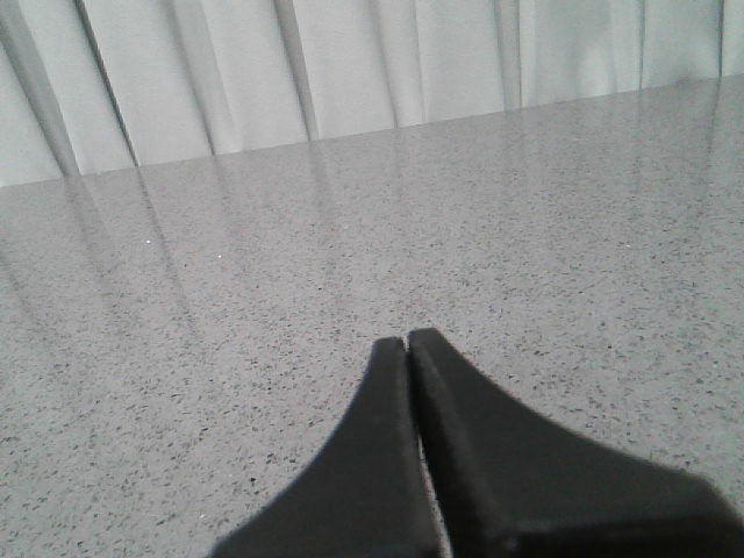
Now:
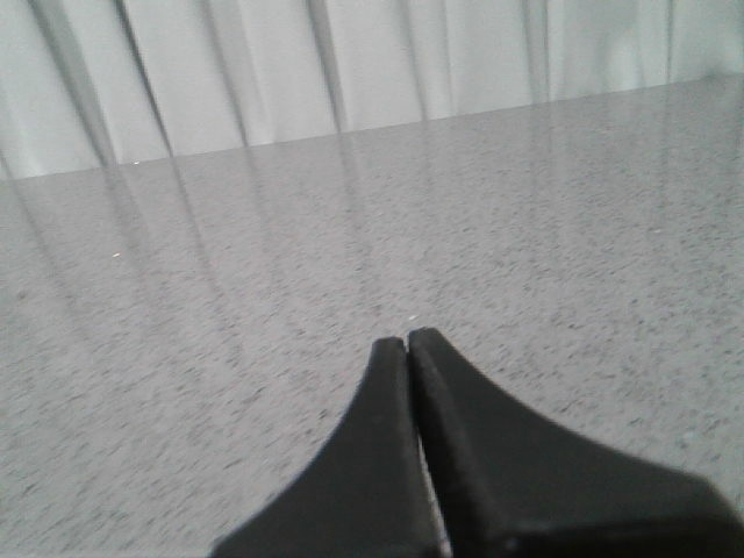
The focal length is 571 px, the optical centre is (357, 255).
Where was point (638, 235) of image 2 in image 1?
[608, 250]
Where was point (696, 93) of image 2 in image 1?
[669, 98]
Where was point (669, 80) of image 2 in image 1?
[641, 86]
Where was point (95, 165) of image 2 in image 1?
[56, 176]
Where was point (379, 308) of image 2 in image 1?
[339, 333]
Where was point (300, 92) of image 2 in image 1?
[268, 99]
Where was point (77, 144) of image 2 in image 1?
[36, 154]
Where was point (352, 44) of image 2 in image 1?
[321, 50]
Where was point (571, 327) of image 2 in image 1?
[537, 353]
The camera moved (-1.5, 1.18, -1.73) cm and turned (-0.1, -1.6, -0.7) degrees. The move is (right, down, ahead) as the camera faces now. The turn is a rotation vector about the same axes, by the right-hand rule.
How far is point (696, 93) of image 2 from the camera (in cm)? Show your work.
Match in image 1: (669, 98)
Lens distortion: small
With the camera's turn undone = (669, 98) rotated by (0.1, 1.6, 0.7) degrees = (692, 98)
Shift in y = 98 - 93 = 5 px, too small to triangulate
Depth ≈ 66.6 cm
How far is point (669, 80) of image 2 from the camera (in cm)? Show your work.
Match in image 1: (641, 86)
Lens distortion: small
With the camera's turn undone = (641, 86) rotated by (0.1, 1.6, 0.7) degrees = (663, 86)
Shift in x = 663 - 669 = -6 px, too small to triangulate
Depth ≈ 70.8 cm
